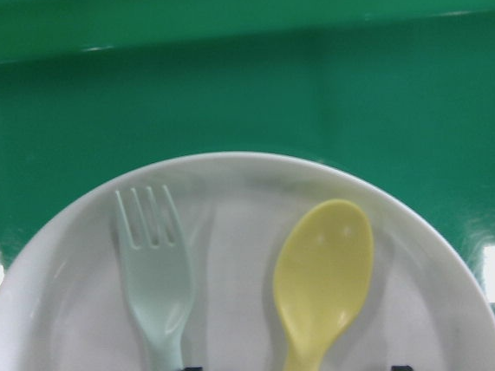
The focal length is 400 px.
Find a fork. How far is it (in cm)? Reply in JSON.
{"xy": [160, 285], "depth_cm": 14.6}
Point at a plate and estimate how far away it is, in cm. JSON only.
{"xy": [433, 301], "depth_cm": 14.4}
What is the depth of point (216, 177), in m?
0.14
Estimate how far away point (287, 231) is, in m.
0.14
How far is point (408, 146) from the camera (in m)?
0.15
